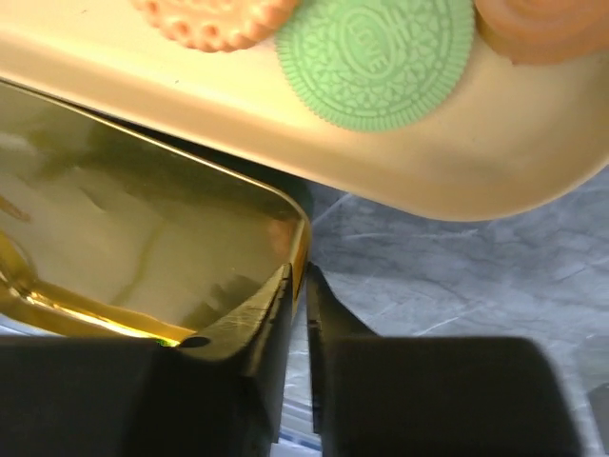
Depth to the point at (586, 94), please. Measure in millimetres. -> 85 millimetres from the camera.
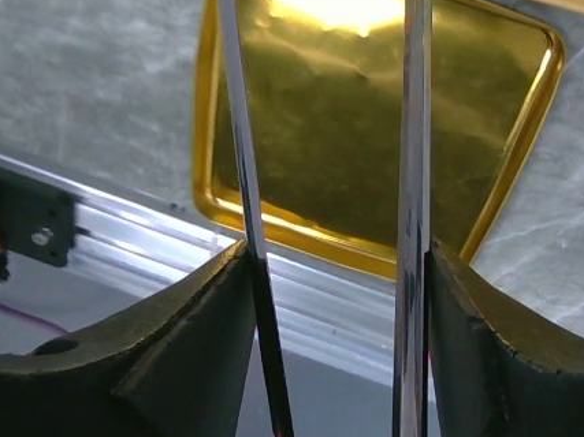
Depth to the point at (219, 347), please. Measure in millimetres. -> 111 millimetres from the camera.
